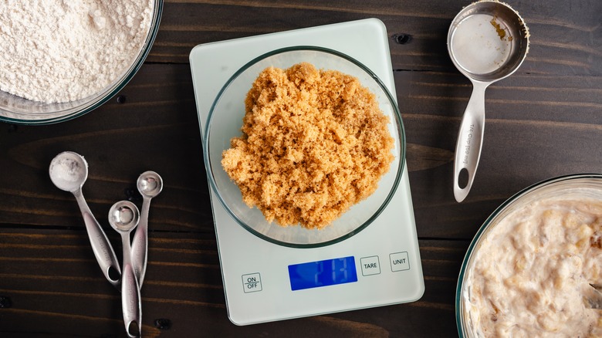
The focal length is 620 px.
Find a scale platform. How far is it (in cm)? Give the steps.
Location: (333, 264)
Edge pixels: (282, 32), (329, 312)
Apparent size = sqrt((329 - 282)**2 + (312 - 32)**2) = 284 px
True size ~ 24.1 cm
Distance = focal length * true size / apparent size = 620 * 24.1 / 284 = 52.6 cm
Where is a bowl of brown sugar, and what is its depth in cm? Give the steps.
Location: (305, 147)
Edge pixels: (206, 123), (402, 170)
Apparent size = sqrt((402 - 206)**2 + (170 - 123)**2) = 202 px
True size ~ 14.8 cm
Distance = focal length * true size / apparent size = 620 * 14.8 / 202 = 45.4 cm
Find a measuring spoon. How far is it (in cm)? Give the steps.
Location: (73, 184)
Edge pixels: (61, 153), (118, 287)
Apparent size = sqrt((118 - 61)**2 + (287 - 153)**2) = 146 px
True size ~ 12.7 cm
Distance = focal length * true size / apparent size = 620 * 12.7 / 146 = 53.9 cm
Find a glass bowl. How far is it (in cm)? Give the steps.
Location: (232, 125)
Edge pixels: (231, 77), (366, 225)
Apparent size = sqrt((366 - 231)**2 + (225 - 77)**2) = 200 px
True size ~ 15.8 cm
Distance = focal length * true size / apparent size = 620 * 15.8 / 200 = 49.0 cm
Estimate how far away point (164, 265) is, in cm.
54.1
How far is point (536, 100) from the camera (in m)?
0.539
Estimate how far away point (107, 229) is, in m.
0.541
